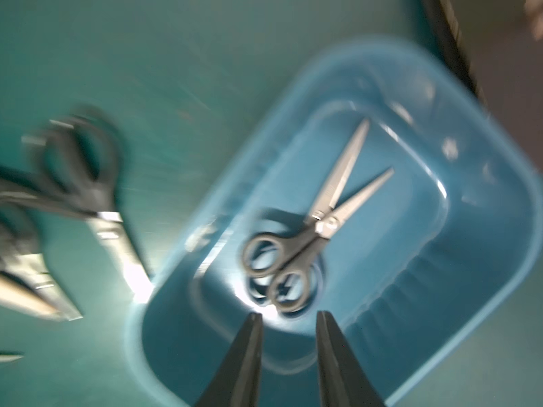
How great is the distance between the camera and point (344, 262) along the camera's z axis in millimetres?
197

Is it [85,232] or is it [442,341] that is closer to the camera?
[442,341]

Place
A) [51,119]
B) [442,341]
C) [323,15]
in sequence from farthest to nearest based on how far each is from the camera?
1. [51,119]
2. [323,15]
3. [442,341]

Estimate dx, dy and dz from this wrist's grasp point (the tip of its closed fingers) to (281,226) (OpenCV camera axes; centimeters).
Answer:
(0.5, -3.1, 9.7)

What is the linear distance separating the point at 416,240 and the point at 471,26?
0.148 m

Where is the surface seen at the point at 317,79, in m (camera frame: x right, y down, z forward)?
(0.024, -0.060, 0.117)

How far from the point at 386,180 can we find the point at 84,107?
10.03 inches

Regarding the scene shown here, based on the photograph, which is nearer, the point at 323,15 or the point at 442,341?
the point at 442,341

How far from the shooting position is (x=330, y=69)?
0.116m

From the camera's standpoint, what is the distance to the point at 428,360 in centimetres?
14.1

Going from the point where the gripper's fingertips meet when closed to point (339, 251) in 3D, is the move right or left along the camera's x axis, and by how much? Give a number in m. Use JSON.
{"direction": "right", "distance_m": 0.055}

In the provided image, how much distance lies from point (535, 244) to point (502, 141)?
0.060 meters

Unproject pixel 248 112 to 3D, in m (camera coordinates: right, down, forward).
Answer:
(-0.018, -0.069, 0.186)

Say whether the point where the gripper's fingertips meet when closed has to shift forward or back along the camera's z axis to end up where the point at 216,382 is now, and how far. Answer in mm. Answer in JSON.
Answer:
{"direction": "back", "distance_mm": 27}

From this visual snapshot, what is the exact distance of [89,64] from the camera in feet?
0.618

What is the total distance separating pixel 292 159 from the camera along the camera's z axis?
0.598 ft

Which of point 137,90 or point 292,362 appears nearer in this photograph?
point 137,90

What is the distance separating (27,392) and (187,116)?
0.310 metres

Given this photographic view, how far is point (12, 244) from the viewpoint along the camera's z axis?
21.6cm

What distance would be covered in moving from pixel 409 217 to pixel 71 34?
0.306 metres

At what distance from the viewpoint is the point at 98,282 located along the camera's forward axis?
0.220 metres

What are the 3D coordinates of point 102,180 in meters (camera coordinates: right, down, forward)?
(-0.145, -0.019, 0.202)

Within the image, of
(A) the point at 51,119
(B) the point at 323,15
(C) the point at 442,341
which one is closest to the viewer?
(C) the point at 442,341

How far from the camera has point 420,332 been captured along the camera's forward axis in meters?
0.156

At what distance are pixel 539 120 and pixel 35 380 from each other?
19.23 inches

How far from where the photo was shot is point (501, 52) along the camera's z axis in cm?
14.8

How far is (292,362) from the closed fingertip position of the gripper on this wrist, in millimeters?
155
